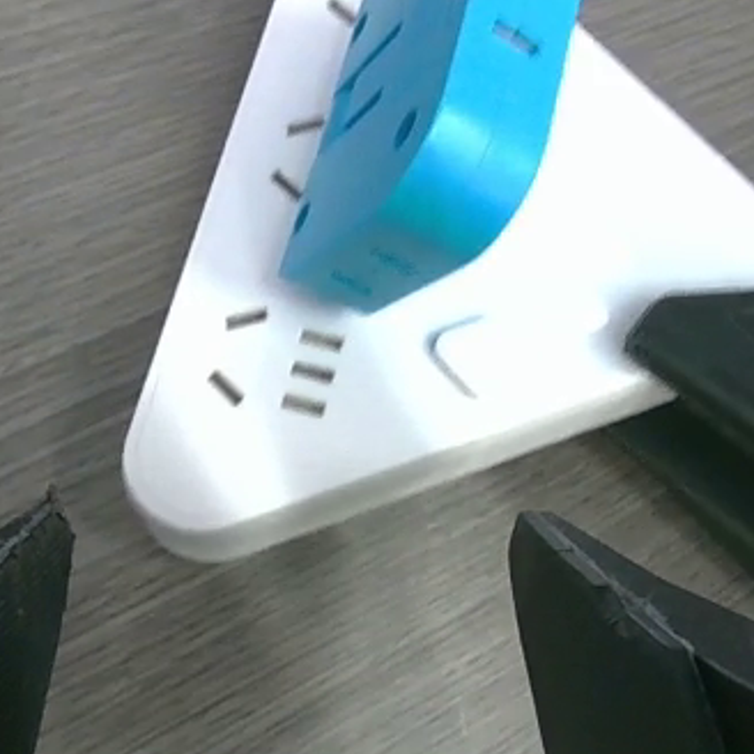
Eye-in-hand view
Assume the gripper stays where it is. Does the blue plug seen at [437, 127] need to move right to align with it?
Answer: no
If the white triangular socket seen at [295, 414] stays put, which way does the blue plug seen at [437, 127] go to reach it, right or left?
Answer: left
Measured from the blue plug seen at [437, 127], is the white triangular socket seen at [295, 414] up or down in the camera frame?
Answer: down
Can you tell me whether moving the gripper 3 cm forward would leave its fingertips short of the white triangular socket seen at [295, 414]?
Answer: no
